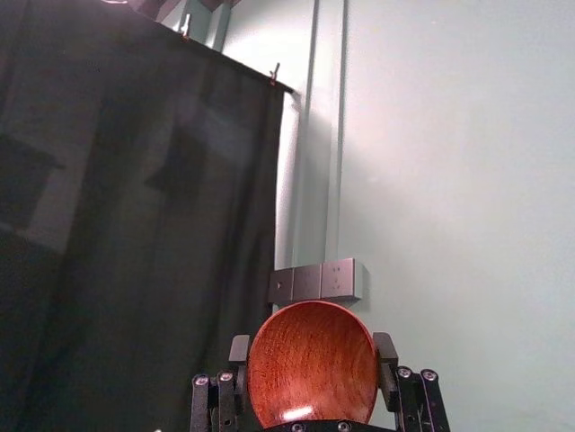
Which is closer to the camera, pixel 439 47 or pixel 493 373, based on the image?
pixel 493 373

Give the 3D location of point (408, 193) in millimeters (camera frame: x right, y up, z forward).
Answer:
(278, 54, 807)

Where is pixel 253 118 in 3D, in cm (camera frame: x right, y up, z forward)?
(-10.5, 31.3, 112.6)

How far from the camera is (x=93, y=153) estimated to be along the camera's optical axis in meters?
0.809

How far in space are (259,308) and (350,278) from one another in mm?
276

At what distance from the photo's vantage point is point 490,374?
585 millimetres

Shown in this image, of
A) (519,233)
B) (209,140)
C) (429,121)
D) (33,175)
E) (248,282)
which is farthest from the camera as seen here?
(209,140)

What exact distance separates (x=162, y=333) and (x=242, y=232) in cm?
32.7

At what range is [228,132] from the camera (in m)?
1.056

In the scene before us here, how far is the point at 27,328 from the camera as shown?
0.662 m

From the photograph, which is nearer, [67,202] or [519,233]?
[519,233]

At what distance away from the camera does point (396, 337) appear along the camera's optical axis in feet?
2.334

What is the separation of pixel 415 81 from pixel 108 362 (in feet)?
3.202

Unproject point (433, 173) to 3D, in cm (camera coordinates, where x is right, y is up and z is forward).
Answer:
(32.5, 9.7, 78.2)

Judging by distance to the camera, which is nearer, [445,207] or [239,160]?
[445,207]

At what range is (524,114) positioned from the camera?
0.691m

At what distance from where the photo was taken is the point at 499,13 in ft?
2.644

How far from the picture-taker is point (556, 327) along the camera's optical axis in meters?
0.548

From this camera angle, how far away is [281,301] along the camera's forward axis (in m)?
0.900

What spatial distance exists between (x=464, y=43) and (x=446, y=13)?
0.133 meters

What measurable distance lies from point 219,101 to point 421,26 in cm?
60.6

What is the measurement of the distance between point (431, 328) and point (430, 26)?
0.772 m

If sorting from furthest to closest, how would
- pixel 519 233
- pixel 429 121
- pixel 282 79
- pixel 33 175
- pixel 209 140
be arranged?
pixel 282 79 > pixel 209 140 > pixel 429 121 > pixel 33 175 > pixel 519 233
